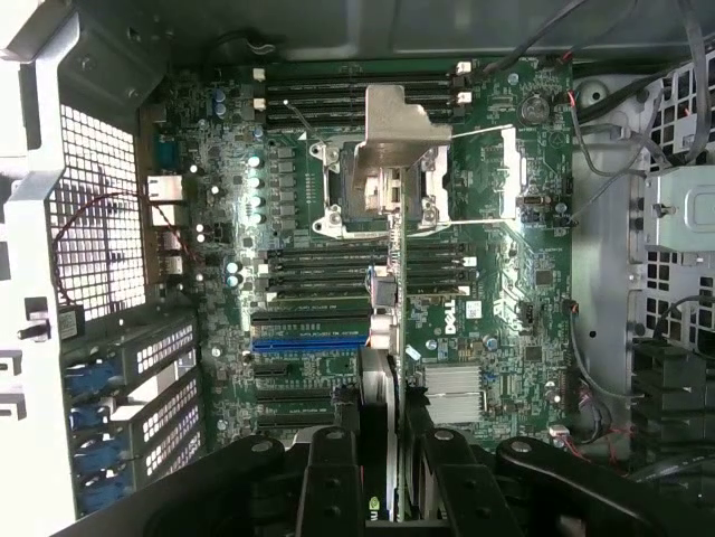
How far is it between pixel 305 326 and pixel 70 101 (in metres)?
0.20

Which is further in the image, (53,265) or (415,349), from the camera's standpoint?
(415,349)

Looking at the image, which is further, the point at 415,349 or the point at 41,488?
the point at 415,349

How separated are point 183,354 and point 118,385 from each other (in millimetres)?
80

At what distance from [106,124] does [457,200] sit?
0.768ft

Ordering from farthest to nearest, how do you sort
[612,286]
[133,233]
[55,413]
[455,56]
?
1. [612,286]
2. [455,56]
3. [133,233]
4. [55,413]

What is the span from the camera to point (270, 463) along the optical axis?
0.313 ft

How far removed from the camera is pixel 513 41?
0.977 feet

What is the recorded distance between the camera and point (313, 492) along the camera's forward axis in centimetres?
8.0

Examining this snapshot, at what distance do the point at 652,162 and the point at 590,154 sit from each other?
0.04 m

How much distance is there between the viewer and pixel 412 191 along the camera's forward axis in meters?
0.32

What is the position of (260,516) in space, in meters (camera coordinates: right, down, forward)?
(-0.021, 0.053, 0.096)

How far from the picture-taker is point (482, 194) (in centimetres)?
32.5

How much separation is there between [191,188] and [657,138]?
346 mm

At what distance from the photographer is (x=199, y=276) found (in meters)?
0.32

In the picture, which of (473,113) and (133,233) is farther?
(473,113)

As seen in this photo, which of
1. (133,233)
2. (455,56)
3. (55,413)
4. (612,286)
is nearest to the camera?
(55,413)

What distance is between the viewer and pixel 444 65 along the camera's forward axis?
315 mm

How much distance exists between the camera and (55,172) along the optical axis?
0.628 feet

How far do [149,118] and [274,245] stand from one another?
121 millimetres

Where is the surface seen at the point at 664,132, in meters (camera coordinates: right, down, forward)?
(0.222, -0.102, 0.313)

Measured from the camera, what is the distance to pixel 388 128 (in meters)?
0.12

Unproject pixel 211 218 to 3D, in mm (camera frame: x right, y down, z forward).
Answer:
(-108, -41, 327)
